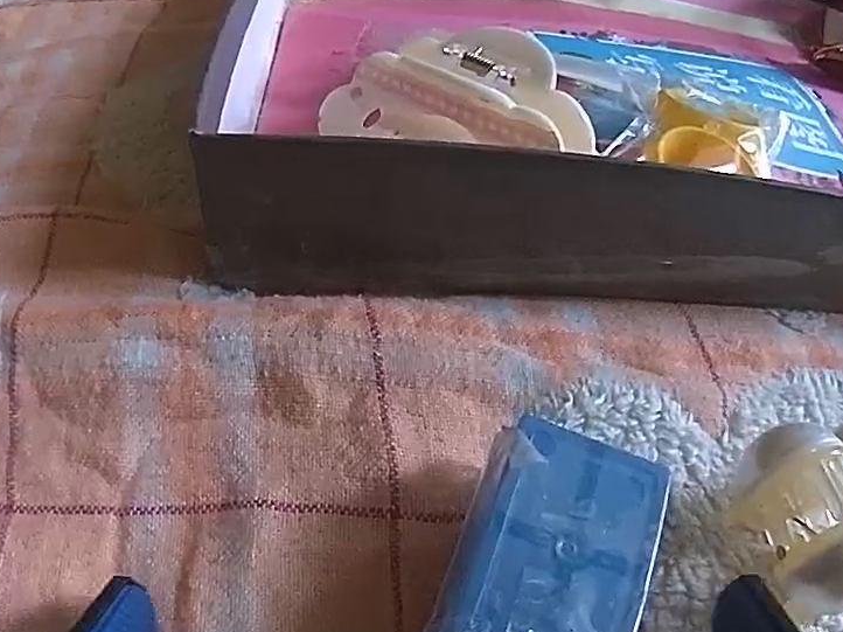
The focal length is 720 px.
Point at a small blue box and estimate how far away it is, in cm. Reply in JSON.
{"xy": [555, 574], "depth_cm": 10.6}
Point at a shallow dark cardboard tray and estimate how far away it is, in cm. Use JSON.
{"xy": [549, 235], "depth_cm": 14.9}
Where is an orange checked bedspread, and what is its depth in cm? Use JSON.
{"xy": [257, 398], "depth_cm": 13.7}
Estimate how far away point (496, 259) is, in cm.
15.4
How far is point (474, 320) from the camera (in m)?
0.153
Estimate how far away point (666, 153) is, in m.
0.184
